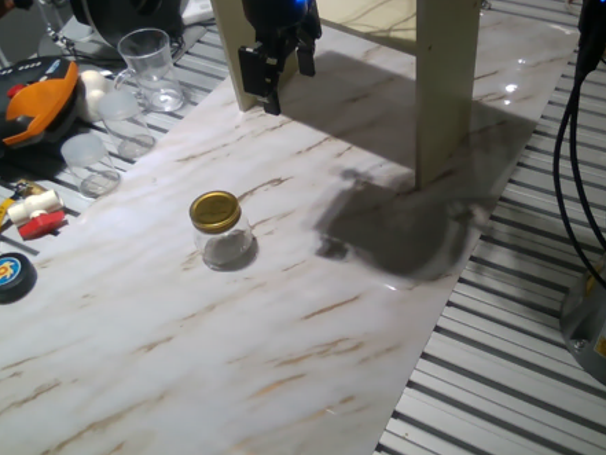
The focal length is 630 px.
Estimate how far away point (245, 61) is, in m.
0.736
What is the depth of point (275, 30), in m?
0.744
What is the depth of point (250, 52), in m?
0.727
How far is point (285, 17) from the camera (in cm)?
72.2
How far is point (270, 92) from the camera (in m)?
0.782
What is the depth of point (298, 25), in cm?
78.7
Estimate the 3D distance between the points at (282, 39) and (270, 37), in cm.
2.2
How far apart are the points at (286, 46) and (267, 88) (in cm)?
5.6
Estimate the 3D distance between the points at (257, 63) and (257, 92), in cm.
4.1
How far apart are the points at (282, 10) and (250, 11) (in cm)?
3.8
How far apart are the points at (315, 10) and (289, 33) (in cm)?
6.2
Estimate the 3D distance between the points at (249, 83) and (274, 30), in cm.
6.9
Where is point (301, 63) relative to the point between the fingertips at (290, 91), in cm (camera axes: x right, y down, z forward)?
1.3, -4.0, 1.5
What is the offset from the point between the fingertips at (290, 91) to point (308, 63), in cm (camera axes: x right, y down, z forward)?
2.3, -3.9, 0.9
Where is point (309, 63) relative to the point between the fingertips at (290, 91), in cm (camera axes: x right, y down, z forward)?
2.5, -3.9, 0.8
